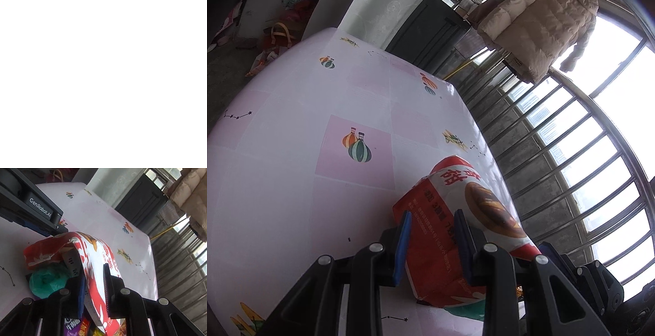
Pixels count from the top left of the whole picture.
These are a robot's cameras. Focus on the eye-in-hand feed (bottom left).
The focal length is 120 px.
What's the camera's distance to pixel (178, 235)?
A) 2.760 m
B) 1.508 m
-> B)
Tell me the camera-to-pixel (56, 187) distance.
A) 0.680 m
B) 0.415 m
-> B)
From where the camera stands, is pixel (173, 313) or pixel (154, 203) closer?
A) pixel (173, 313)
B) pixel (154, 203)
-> A)
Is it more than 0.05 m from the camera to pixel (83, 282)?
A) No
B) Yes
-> B)
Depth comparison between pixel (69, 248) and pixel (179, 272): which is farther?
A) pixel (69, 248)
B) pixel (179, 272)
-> B)
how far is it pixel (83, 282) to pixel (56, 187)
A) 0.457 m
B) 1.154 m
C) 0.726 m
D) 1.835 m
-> A)
